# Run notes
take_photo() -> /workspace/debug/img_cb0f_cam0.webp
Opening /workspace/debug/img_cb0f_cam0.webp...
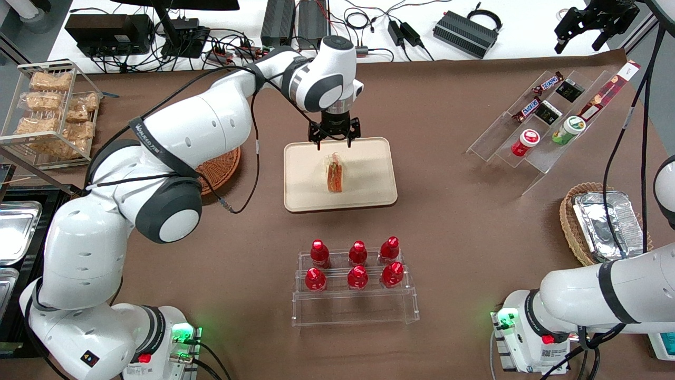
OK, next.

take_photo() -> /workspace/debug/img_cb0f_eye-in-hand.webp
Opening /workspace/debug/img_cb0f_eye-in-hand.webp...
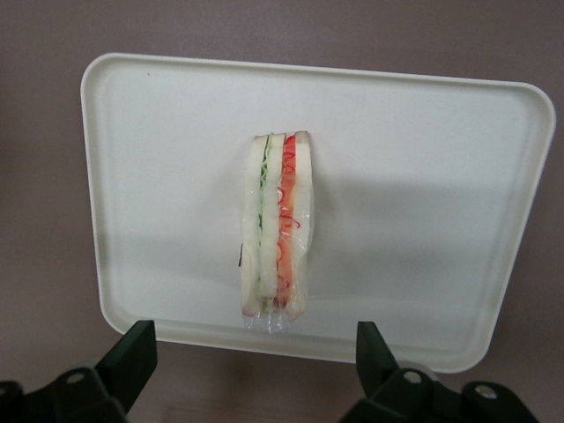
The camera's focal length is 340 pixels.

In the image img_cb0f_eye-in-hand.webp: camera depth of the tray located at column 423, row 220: 11.6 inches
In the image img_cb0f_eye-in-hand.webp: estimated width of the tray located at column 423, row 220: 10.5 inches
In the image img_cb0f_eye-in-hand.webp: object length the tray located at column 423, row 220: 14.9 inches
